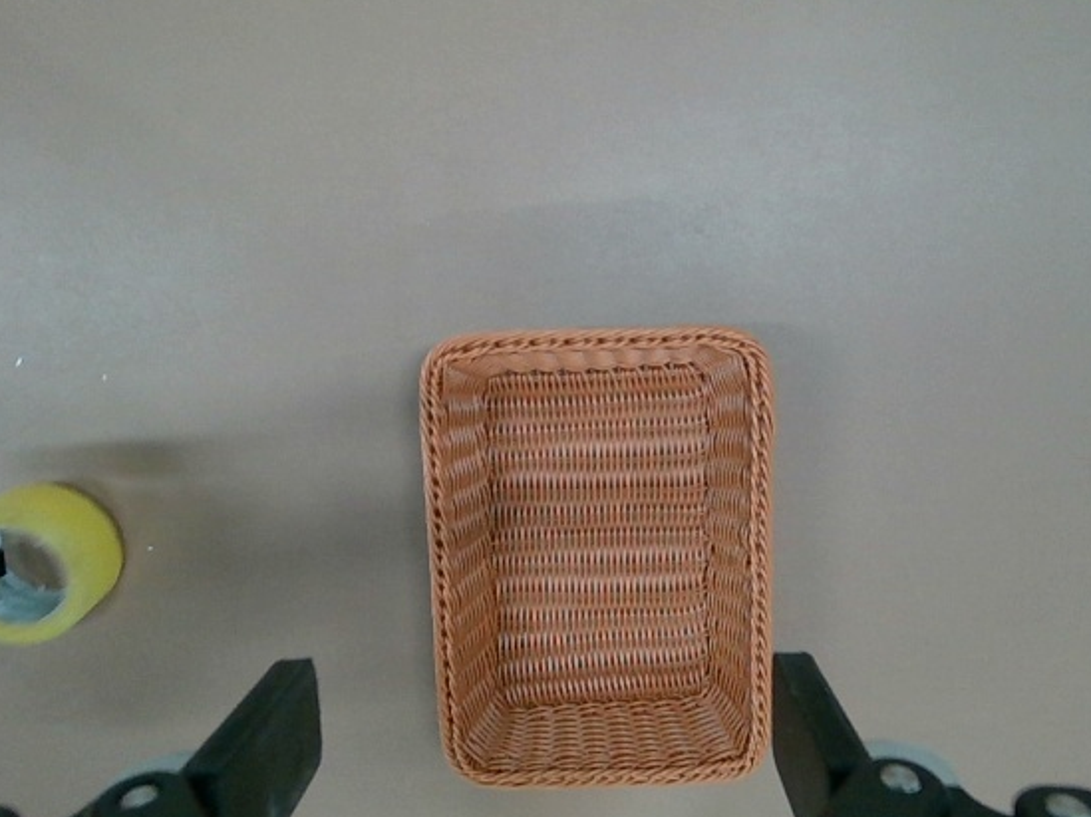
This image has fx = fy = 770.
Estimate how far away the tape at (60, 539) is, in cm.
57.6
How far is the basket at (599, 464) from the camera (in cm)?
57.8
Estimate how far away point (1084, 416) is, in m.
0.590
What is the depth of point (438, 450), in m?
0.554
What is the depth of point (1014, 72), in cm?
55.6
